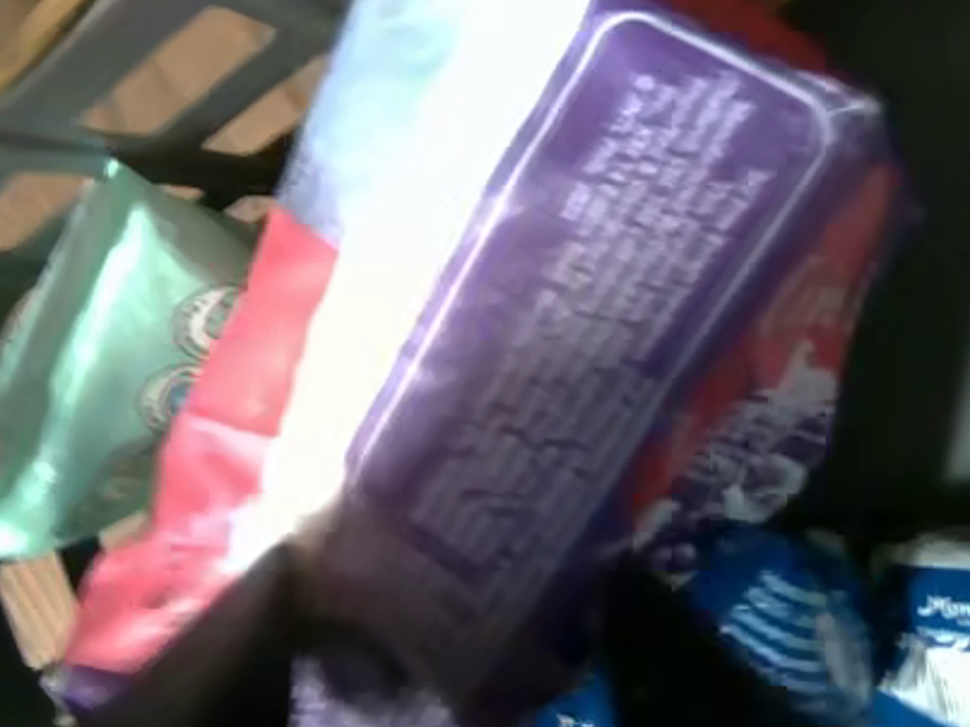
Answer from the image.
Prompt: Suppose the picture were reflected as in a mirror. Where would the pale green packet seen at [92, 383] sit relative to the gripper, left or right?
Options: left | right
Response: right

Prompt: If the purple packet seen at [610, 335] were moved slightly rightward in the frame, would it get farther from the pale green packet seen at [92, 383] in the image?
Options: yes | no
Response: yes

